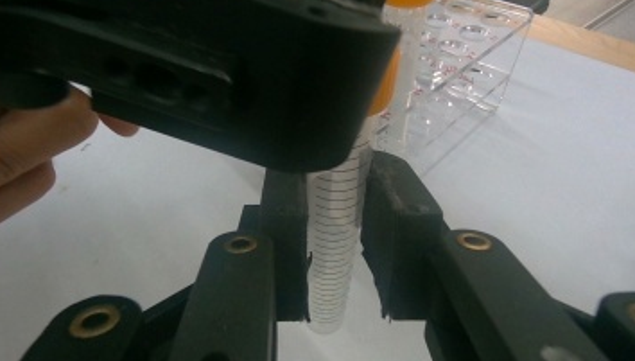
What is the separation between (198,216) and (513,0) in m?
1.704

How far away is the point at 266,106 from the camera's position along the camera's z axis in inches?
2.00

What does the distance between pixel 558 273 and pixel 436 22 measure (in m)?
0.158

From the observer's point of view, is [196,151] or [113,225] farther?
[196,151]

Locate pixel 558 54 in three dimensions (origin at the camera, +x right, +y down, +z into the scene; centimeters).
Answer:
(20.9, -10.9, 34.4)

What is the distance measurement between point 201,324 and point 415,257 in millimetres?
42

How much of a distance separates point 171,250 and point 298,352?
3.57 inches

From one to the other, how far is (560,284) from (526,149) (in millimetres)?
100

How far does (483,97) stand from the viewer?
0.281 m

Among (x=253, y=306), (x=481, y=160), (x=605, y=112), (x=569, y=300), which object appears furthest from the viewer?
(x=605, y=112)

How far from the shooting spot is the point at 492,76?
268 mm

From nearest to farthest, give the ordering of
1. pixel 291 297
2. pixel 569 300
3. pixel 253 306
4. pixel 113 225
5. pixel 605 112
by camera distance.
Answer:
pixel 253 306
pixel 291 297
pixel 569 300
pixel 113 225
pixel 605 112

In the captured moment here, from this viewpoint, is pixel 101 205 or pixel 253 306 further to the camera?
pixel 101 205

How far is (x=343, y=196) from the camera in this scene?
0.086m

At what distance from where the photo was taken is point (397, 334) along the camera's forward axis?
0.581ft

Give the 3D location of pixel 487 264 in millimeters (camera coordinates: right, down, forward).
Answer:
(28, 14, 65)

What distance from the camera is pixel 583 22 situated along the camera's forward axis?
1958 mm

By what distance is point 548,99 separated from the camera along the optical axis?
299 mm

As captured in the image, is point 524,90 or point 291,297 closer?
point 291,297

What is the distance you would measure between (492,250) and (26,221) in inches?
10.20

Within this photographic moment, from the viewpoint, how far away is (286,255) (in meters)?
0.074

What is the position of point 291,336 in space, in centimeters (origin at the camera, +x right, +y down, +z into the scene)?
(-1.2, 7.2, 17.7)

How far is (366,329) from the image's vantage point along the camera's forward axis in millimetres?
179
